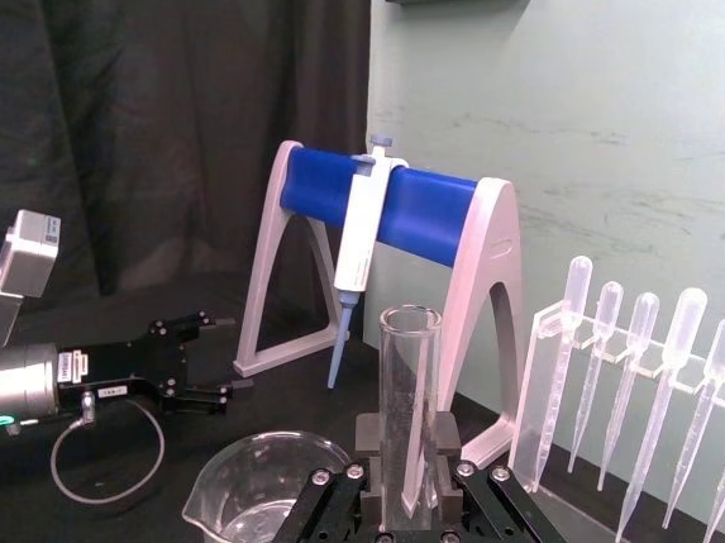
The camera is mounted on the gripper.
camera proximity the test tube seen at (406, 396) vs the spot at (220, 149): test tube seen at (406, 396)
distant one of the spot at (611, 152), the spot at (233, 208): spot at (233, 208)
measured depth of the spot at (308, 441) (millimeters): 331
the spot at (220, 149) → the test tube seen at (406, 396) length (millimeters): 798
